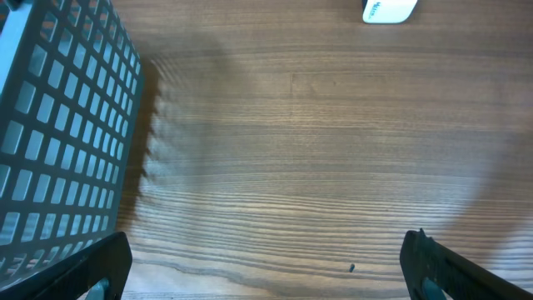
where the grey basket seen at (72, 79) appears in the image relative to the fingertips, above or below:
above
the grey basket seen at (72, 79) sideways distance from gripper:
20.6 centimetres to the left
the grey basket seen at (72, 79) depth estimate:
28.4 centimetres
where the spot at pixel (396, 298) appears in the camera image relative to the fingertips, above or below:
below
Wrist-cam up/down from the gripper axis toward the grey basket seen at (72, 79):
up
